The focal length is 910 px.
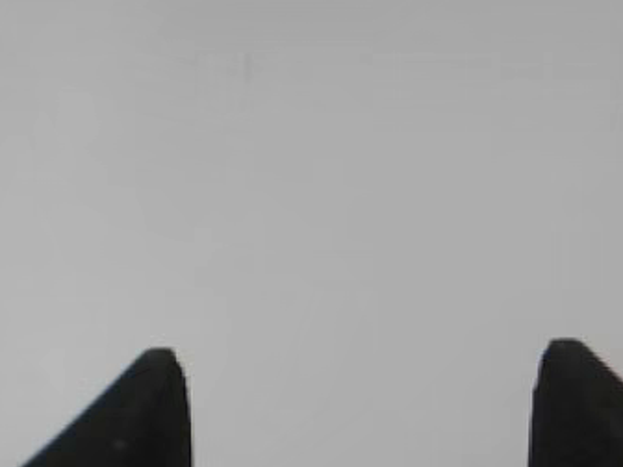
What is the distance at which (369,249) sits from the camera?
377 mm

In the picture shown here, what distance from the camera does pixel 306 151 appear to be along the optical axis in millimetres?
402

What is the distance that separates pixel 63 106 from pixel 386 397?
19.3cm

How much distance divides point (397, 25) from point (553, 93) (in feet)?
0.272

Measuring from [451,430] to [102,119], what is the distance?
20.2cm

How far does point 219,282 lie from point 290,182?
5.6 centimetres

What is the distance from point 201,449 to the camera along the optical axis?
13.11 inches

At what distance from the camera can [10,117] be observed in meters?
0.407

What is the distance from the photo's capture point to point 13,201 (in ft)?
1.263

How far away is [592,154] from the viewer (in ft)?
1.331

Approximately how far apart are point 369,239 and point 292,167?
0.161ft

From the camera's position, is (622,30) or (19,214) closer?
(19,214)

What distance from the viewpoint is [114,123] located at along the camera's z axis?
1.335 feet

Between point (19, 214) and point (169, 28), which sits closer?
point (19, 214)

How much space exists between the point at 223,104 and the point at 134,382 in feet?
1.039

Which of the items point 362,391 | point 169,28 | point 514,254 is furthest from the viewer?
point 169,28

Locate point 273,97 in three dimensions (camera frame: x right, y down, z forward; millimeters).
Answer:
(-17, -62, 417)

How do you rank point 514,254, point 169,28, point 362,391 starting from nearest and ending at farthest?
point 362,391
point 514,254
point 169,28

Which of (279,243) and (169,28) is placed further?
(169,28)

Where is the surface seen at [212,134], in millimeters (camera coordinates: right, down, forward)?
(-43, -44, 405)

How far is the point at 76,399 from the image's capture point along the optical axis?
342 millimetres

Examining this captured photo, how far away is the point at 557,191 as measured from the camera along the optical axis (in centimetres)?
39.4

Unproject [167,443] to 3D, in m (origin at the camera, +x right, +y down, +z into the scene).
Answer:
(-0.016, 0.024, 0.107)
